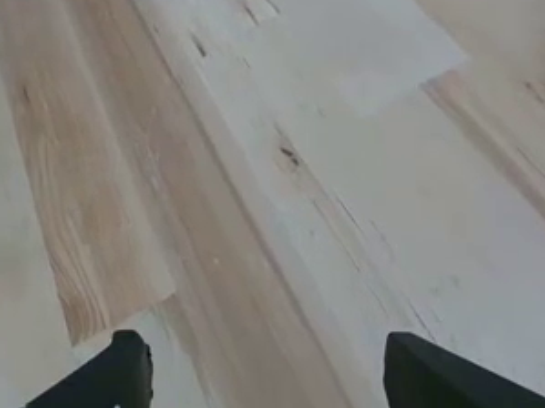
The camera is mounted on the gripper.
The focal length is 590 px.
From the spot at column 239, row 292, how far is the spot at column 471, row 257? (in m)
0.073
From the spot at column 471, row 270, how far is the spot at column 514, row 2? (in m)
0.109
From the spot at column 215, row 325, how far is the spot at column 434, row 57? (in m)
0.126
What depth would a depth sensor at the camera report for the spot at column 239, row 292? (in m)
0.198
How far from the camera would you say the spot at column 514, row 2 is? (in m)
0.232
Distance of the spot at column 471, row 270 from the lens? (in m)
0.183
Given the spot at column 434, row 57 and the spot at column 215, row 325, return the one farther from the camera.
spot at column 434, row 57
